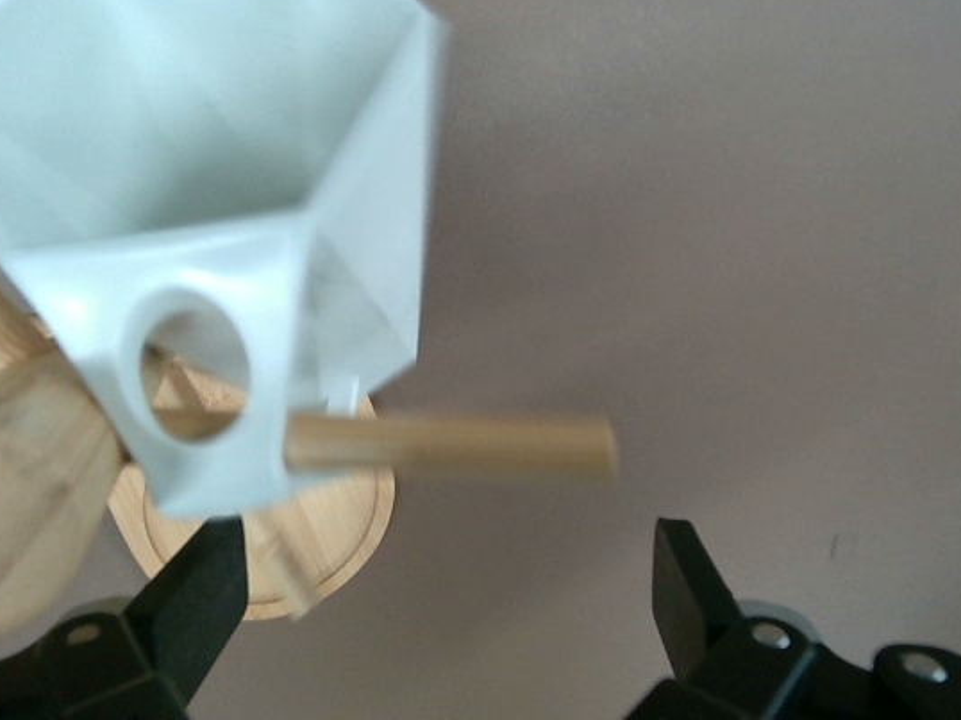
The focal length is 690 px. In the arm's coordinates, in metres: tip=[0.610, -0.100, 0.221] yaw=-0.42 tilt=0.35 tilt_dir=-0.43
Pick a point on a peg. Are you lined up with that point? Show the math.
Peg: at (454, 442)
Spot straight below the gripper: (332, 377)
Offset right in the picture ~ -0.012 m, after correcting for the viewing angle (in raw pixels, the point is right of the landing spot)
Offset up in the picture ~ 0.043 m, after correcting for the viewing angle (in raw pixels, the point is below the landing spot)
Picture right, in the arm's axes = (cos(yaw), sin(yaw)) = (cos(-0.42), sin(-0.42)) = (0.913, -0.408)
Picture up, in the arm's axes = (-sin(yaw), cos(yaw)) = (0.408, 0.913)
Move = offset right * picture right + offset up * picture up = -0.012 * (0.913, -0.408) + 0.043 * (0.408, 0.913) = (0.007, 0.044) m
Target = tip + move = (0.610, -0.100) + (0.007, 0.044) = (0.617, -0.056) m
Length of the move = sqrt(0.007**2 + 0.044**2) = 0.045 m
Lined up (within 0.02 m)? 0.045 >= 0.02, so no
